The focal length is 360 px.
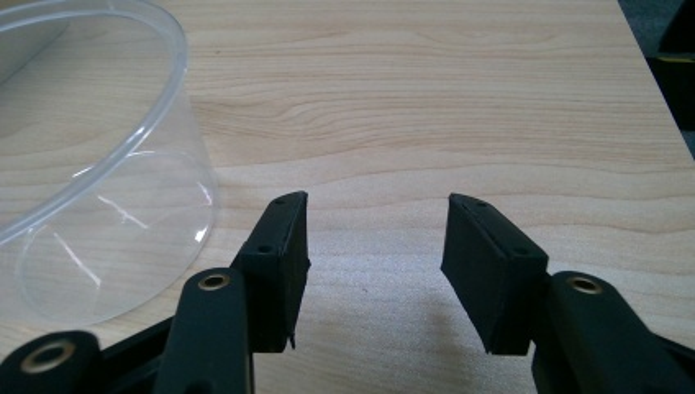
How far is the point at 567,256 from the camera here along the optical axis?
0.13m

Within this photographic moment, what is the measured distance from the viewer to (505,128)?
16.4 cm

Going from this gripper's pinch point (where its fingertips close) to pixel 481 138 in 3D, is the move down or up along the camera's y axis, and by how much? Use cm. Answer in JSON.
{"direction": "up", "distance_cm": 3.5}

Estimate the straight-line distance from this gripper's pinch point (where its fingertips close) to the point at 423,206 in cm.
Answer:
3.9

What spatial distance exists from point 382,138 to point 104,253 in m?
0.12

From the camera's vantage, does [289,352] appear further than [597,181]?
No

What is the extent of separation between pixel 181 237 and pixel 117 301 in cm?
3.1

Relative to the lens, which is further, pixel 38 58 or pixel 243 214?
pixel 38 58

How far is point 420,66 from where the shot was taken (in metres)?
0.20

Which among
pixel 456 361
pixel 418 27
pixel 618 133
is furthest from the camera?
pixel 418 27

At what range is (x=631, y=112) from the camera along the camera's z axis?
0.16 metres

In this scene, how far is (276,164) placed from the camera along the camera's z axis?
164 millimetres

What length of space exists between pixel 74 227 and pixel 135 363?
0.09 metres

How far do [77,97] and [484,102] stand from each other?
23.1 centimetres

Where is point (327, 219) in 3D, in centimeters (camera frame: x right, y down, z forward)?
(-0.8, 0.9, 14.5)

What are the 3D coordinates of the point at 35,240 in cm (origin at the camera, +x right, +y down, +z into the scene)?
(-11.1, 1.5, 12.6)

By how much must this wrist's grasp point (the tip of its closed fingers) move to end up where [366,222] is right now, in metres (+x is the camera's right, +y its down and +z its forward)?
(-0.001, 0.002, 0.030)

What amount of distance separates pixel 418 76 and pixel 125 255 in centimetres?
16.1

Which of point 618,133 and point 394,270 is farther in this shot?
point 618,133

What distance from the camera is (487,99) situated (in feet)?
0.58

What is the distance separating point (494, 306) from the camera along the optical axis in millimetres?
73

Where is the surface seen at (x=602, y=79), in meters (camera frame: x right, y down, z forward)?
(0.129, -0.060, 0.178)

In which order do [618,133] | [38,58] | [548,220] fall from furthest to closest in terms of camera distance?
[38,58] > [618,133] > [548,220]

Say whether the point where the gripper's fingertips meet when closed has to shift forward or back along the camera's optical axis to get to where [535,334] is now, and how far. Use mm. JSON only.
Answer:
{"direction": "back", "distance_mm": 41}

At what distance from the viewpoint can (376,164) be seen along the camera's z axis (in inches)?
6.26

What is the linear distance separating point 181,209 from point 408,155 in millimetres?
99

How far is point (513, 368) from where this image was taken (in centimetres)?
10.8
